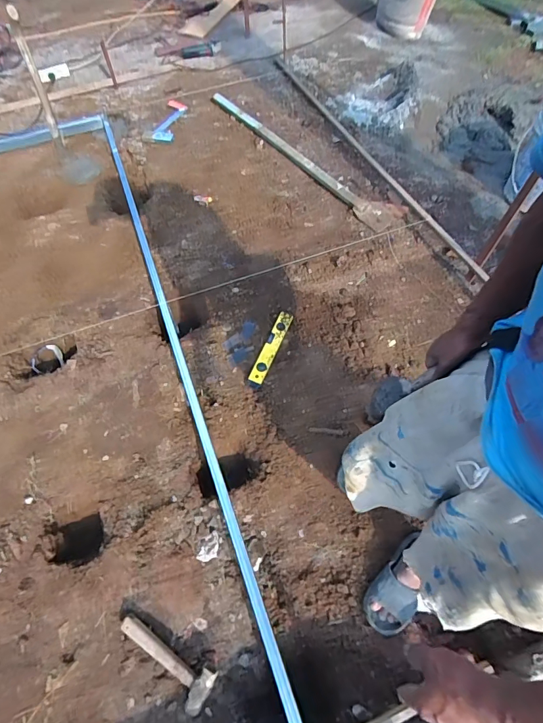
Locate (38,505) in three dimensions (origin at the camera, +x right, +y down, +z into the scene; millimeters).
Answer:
(-668, 413, 1183)

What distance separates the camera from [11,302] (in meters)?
1.483

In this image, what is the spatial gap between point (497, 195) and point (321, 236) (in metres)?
0.738

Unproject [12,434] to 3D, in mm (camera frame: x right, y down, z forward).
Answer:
(-804, 225, 1275)

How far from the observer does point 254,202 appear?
1697 mm

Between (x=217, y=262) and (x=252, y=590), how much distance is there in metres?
1.113

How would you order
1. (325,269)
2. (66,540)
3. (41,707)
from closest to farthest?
(41,707)
(66,540)
(325,269)

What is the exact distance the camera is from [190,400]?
1.335m

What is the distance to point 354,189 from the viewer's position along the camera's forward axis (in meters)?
1.713

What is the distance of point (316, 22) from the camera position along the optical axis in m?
2.167

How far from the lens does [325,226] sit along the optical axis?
1635 millimetres

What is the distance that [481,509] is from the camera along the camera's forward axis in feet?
1.749

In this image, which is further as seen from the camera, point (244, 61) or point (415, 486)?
point (244, 61)

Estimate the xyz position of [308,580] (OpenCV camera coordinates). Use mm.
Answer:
(98, 571, 1083)

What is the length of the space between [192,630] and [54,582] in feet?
1.275

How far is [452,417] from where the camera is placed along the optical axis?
55.9cm

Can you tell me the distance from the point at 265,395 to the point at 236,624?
62.1cm

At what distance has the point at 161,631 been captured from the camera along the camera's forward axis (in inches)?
41.34

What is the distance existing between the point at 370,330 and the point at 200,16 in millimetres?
2036

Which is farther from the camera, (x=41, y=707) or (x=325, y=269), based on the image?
(x=325, y=269)

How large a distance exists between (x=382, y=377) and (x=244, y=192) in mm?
992

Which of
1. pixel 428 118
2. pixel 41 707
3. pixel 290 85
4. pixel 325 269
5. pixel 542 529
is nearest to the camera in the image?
pixel 542 529

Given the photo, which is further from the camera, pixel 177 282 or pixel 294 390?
pixel 177 282
